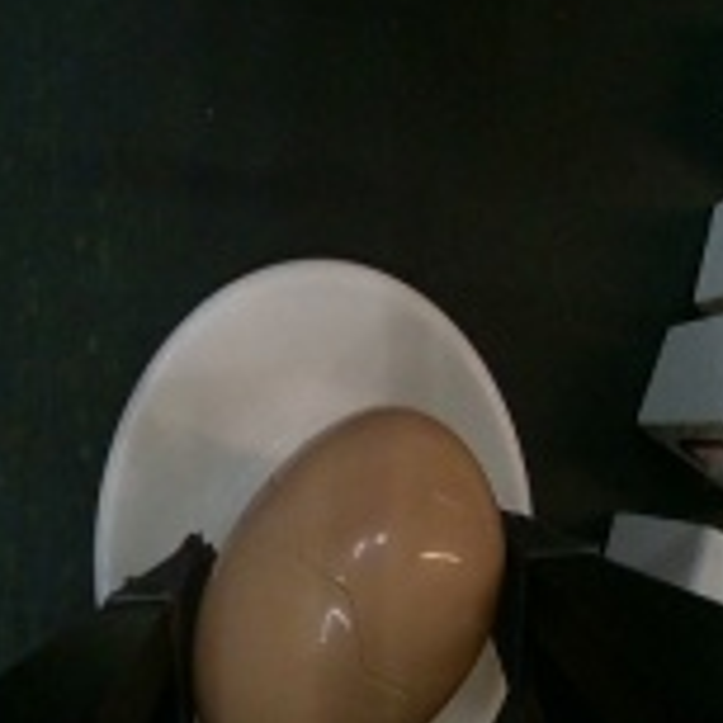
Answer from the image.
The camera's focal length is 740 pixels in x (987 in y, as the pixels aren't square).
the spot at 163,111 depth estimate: 7.2 in
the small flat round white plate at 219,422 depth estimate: 6.7 in
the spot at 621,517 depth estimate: 7.7 in
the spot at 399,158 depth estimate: 7.7 in
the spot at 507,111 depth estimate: 8.0 in
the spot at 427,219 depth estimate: 7.7 in
